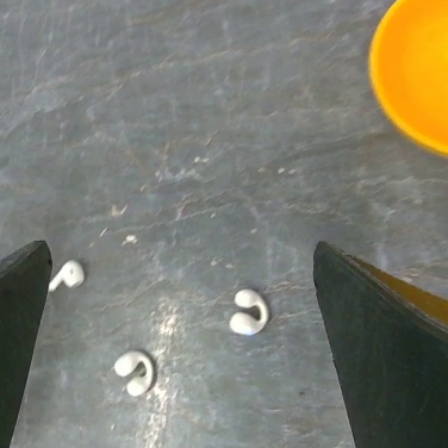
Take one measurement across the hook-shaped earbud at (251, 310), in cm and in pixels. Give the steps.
Real size ~ 2.7 cm
Opposite edges: (246, 335), (255, 292)
Size in the image = sqrt((255 - 246)**2 + (335 - 292)**2) = 44 px
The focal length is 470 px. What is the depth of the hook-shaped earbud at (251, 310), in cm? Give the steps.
Depth = focal length * real size / size in the image = 470 * 2.7 / 44 = 28.8 cm
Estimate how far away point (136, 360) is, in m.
0.308
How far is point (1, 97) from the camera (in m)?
0.405
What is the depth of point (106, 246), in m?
0.343
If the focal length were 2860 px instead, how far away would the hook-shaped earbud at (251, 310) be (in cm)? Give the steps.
Depth = focal length * real size / size in the image = 2860 * 2.7 / 44 = 175.5 cm
